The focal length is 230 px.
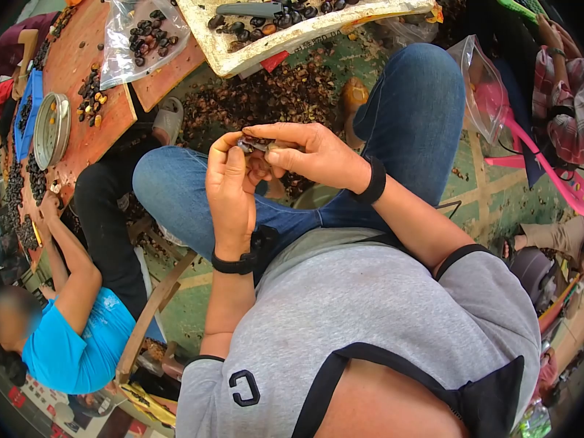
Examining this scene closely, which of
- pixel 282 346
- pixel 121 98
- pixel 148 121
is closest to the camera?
pixel 282 346

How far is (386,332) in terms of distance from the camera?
0.171 m

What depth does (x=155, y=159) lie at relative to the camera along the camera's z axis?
0.325m

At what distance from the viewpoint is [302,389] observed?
0.151 metres

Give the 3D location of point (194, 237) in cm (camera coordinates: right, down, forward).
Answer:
(-16.8, 3.1, 36.3)

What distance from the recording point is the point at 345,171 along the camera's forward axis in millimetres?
238

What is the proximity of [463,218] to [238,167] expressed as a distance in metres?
0.926

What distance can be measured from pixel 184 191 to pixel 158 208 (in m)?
0.058

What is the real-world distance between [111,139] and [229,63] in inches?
12.41

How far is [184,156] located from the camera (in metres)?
0.359

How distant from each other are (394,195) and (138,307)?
718mm

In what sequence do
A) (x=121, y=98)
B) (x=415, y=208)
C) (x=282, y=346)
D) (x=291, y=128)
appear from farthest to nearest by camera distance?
(x=121, y=98), (x=415, y=208), (x=291, y=128), (x=282, y=346)

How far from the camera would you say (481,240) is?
2.481 feet

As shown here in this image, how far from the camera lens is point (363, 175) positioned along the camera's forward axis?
0.809ft

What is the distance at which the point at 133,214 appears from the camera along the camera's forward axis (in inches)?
33.82

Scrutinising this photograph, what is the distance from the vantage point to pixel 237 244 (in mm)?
279

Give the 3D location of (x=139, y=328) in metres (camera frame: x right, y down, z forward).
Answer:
(-0.445, 0.322, 0.489)

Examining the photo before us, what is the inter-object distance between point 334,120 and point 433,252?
0.547 metres

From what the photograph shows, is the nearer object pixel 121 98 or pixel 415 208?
pixel 415 208

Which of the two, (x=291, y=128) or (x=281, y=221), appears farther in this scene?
(x=281, y=221)

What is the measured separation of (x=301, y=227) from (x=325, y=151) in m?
0.201

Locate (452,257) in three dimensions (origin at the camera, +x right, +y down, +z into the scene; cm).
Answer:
(22.5, 5.3, 25.3)
